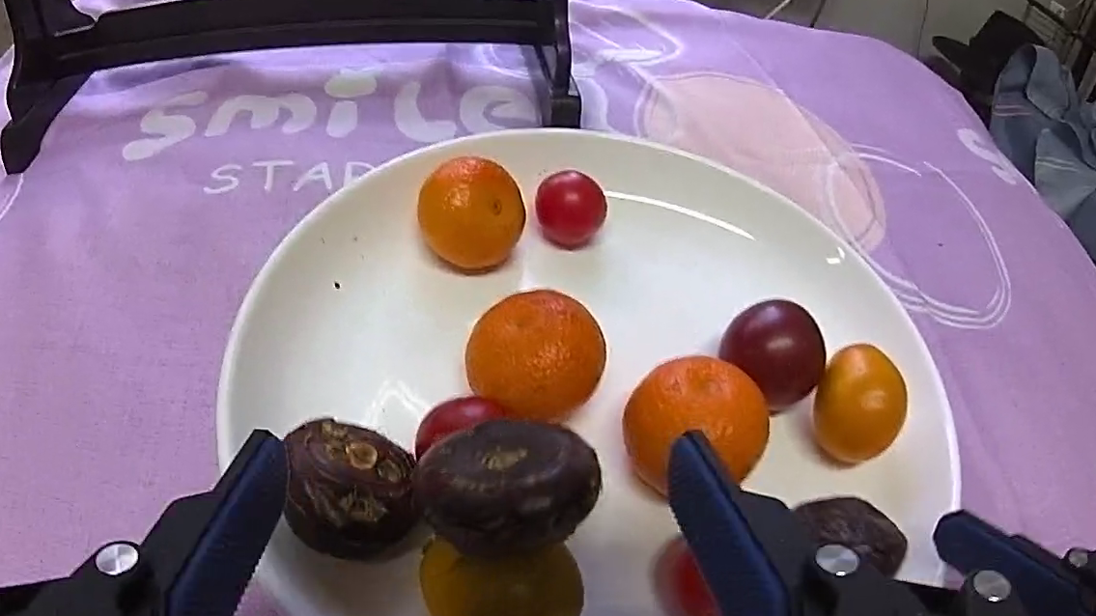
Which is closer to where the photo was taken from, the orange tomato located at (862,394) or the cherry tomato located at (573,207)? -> The orange tomato
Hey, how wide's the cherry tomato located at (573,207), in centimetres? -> 3.0 centimetres
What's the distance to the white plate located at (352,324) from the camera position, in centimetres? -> 21.5 centimetres
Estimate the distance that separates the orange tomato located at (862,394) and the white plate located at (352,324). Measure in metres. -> 0.183 metres
